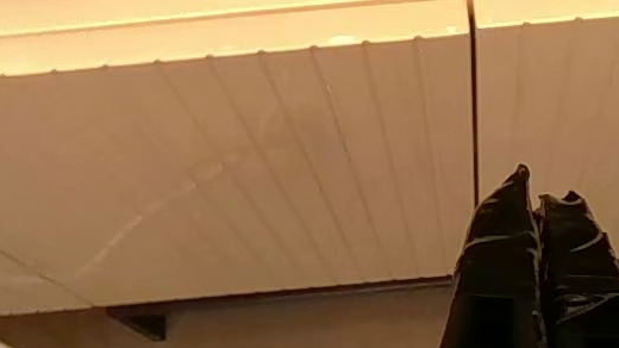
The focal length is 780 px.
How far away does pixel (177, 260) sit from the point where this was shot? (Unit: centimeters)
55.5

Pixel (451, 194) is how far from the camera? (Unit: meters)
0.454

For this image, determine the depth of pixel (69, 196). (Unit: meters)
0.468

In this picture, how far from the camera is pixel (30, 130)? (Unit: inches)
16.0

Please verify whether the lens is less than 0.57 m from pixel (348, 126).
Yes

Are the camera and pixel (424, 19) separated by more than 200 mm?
Yes

